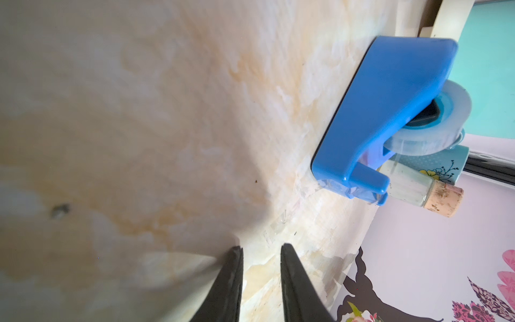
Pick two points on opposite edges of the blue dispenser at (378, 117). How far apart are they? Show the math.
Actual size ≈ 10.5 cm
Endpoints: (343, 185), (420, 38)
Size in pixels = √((420 - 343)² + (185 - 38)²) = 166 px
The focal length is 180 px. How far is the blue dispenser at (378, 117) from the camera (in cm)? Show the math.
Depth = focal length × actual size / size in pixels = 180 × 10.5 / 166 = 11.4 cm
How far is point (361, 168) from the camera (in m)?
0.112
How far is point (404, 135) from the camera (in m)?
0.117
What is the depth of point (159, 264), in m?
0.065
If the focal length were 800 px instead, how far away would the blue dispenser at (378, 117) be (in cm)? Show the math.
Depth = focal length × actual size / size in pixels = 800 × 10.5 / 166 = 50.6 cm
